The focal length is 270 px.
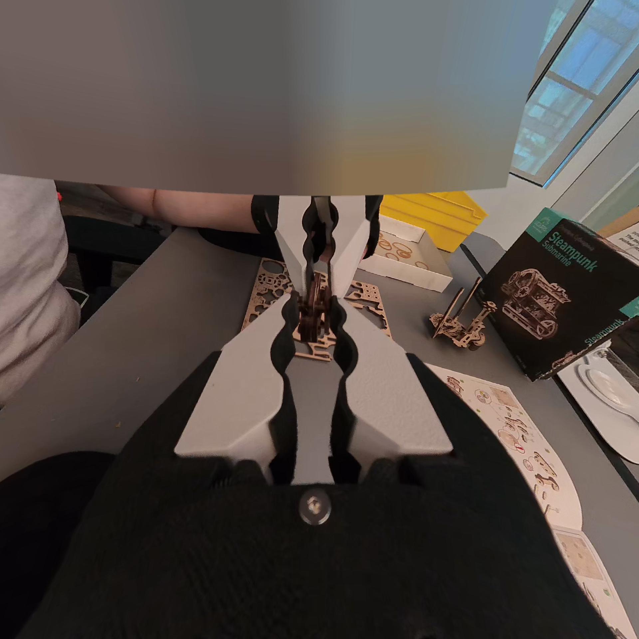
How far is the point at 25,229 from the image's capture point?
0.213 m

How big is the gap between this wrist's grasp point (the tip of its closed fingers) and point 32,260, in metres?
0.254

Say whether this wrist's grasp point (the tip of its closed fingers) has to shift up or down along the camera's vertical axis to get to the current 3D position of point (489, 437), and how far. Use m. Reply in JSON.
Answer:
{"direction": "down", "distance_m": 0.042}

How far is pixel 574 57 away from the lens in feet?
7.129

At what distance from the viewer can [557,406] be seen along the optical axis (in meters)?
0.357

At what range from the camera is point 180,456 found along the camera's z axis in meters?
0.062

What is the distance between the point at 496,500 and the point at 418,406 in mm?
25

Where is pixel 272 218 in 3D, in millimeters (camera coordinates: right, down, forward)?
(-34, -72, 192)

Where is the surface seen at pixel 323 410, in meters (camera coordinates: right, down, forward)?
(0.004, 0.084, 0.249)

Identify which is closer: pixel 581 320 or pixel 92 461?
pixel 92 461

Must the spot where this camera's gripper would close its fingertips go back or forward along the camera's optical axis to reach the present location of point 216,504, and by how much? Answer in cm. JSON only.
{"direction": "back", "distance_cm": 10.3}

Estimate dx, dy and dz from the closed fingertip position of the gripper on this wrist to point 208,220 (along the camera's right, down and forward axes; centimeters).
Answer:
(-14.6, -11.9, 20.4)

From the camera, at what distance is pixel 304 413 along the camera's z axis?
0.789 feet

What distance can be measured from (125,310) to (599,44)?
373.6 cm

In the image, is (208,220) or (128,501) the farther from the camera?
(208,220)

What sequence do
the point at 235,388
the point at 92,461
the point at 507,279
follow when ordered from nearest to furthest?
1. the point at 235,388
2. the point at 92,461
3. the point at 507,279

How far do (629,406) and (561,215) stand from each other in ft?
0.967

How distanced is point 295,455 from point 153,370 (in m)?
0.138

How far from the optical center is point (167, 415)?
72 mm

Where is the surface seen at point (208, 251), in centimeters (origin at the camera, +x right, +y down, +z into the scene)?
(-15.0, -9.2, 36.1)

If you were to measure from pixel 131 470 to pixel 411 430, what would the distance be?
6.6cm

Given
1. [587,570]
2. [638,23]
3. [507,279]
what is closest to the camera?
[587,570]

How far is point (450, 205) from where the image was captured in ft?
1.780

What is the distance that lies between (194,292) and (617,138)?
388.6 cm

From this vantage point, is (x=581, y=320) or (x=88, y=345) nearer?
(x=88, y=345)

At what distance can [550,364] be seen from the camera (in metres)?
0.352

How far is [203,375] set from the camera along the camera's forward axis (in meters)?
0.084
